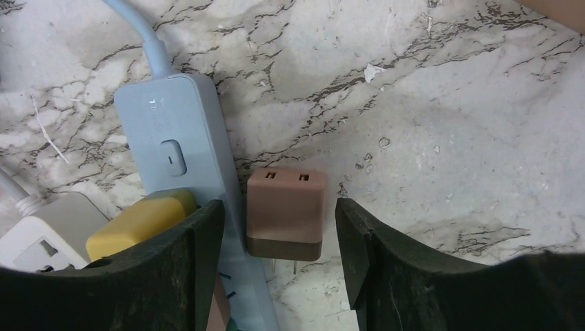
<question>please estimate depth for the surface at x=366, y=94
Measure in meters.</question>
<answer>roughly 0.155 meters</answer>
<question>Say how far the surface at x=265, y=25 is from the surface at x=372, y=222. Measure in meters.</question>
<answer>roughly 0.109 meters</answer>
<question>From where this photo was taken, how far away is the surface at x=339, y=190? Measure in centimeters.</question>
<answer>roughly 17.4 centimeters</answer>
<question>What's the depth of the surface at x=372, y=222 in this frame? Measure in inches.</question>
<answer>roughly 4.2 inches</answer>
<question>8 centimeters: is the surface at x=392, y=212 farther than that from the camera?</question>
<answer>yep</answer>
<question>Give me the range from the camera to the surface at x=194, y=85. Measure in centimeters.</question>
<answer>roughly 13.5 centimeters</answer>
